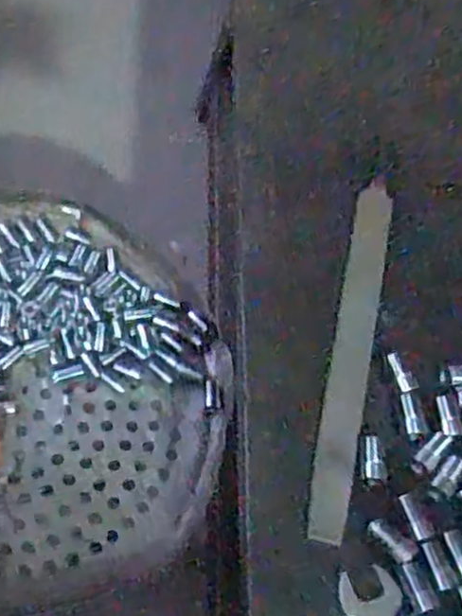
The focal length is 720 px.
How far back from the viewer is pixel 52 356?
63.8 cm

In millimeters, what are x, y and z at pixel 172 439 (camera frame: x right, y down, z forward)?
(-54, 118, 631)

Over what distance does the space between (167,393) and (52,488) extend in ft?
0.44

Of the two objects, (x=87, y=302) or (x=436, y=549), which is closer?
(x=436, y=549)

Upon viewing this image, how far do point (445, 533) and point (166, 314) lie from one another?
338mm

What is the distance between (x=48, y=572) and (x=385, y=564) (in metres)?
0.28

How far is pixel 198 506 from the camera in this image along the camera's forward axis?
0.59 meters

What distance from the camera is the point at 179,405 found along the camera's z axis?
25.41 inches

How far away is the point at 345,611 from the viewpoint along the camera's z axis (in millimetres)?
387

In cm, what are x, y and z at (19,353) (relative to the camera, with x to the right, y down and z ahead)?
(-19.3, 4.2, 63.1)

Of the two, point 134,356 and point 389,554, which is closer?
point 389,554

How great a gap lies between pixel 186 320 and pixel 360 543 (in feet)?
1.03

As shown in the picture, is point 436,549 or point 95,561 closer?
point 436,549

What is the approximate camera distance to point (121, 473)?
0.60 metres

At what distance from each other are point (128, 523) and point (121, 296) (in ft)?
0.68

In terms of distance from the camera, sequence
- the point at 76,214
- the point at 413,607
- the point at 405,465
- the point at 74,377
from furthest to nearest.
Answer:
the point at 76,214 → the point at 74,377 → the point at 405,465 → the point at 413,607

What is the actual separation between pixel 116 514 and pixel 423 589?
27.5 cm

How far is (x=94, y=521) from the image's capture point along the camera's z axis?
0.57 m

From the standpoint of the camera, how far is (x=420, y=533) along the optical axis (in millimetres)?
410

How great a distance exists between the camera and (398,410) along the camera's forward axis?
0.45 meters

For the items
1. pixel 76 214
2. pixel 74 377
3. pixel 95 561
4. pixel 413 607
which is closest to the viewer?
pixel 413 607

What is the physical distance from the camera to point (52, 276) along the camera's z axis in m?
0.66

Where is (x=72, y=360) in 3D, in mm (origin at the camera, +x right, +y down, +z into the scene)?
(-147, 49, 641)
